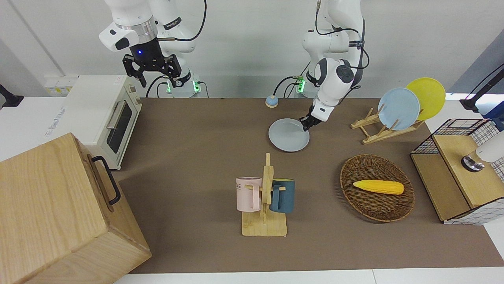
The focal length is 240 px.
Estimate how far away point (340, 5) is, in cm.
83.6
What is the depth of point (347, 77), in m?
0.82
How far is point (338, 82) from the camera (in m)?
0.83
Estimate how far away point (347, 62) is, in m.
0.92
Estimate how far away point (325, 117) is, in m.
0.91
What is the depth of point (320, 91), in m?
0.92
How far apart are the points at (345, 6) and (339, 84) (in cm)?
27.0
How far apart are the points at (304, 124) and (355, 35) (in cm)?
38.7
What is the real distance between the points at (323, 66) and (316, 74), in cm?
4.6
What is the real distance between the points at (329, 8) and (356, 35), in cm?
14.1
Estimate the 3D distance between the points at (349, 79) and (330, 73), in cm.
6.8
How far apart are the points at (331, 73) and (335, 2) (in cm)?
24.6
